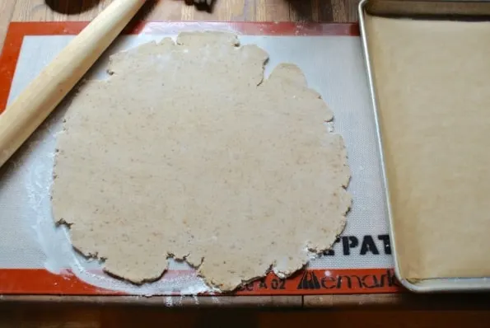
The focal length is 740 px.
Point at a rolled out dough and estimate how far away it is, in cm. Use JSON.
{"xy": [200, 164], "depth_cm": 74.6}
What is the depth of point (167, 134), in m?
0.762
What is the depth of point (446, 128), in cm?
76.6
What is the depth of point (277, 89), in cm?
78.8
